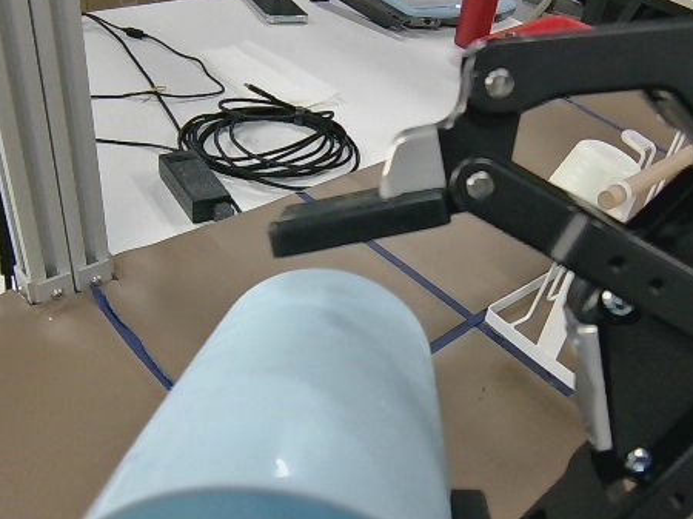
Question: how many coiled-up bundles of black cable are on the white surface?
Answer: just one

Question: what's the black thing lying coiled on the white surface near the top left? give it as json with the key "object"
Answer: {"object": "coiled cable"}

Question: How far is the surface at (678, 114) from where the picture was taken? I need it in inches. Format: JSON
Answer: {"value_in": 5.6}

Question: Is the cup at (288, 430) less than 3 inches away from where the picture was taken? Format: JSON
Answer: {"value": false}

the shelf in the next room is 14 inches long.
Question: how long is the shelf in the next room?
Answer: 14 inches

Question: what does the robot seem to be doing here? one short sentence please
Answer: it seems to be gripping or moving a light blue cup-like object over the table.

